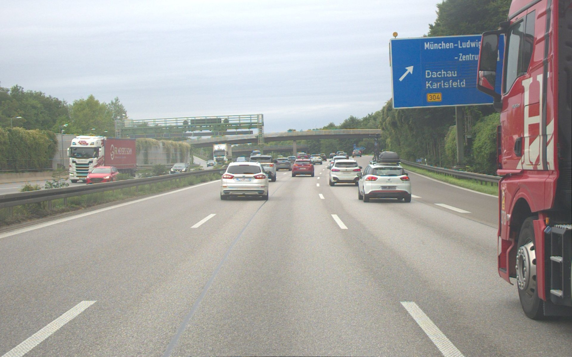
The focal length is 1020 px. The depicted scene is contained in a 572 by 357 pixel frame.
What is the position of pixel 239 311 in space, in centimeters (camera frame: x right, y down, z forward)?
(-45, 139, 1047)

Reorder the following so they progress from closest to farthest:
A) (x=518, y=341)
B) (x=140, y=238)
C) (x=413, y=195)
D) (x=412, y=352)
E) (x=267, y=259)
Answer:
(x=412, y=352) → (x=518, y=341) → (x=267, y=259) → (x=140, y=238) → (x=413, y=195)

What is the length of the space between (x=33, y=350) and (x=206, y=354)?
4.60ft

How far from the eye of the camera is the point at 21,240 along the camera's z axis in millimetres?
19321

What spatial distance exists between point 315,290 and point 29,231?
11.2 metres

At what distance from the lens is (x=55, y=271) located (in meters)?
14.1

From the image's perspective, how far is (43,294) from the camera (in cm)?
1169

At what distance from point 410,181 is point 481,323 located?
84.5 ft

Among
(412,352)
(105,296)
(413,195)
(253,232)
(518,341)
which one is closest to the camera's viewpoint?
(412,352)

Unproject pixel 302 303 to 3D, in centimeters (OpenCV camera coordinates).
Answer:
(20, 140, 1119)

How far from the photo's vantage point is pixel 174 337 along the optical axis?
9.01 metres

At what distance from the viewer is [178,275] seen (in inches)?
537

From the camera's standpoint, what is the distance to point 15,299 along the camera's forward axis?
11.0 metres

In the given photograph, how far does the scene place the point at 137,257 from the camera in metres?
16.2

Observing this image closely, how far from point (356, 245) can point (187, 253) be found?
11.3 ft

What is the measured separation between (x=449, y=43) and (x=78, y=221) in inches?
2018

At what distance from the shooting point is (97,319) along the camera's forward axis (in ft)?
32.3

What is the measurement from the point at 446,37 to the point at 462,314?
2520 inches

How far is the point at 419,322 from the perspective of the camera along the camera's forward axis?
32.4 ft

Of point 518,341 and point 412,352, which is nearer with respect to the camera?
point 412,352

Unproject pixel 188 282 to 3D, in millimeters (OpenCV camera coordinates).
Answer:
(-1209, 1352, 12883)

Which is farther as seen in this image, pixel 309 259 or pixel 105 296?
pixel 309 259

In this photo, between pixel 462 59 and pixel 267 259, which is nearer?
pixel 267 259
